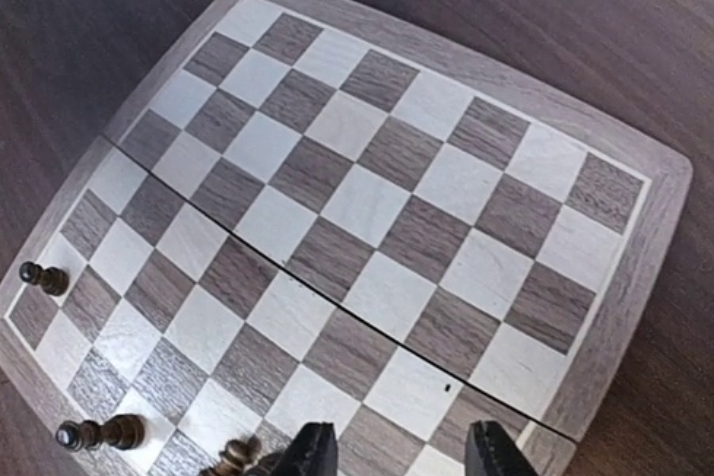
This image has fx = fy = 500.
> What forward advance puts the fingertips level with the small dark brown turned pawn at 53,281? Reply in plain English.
The fingertips would draw level with the small dark brown turned pawn at 53,281 after a forward move of 10.7 cm.
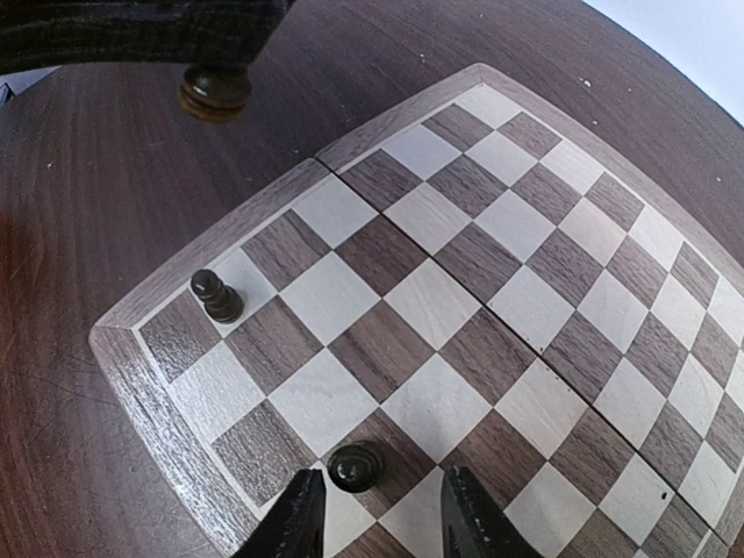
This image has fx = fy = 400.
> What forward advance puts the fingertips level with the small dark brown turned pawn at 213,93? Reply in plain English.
The fingertips would draw level with the small dark brown turned pawn at 213,93 after a forward move of 1.3 cm.
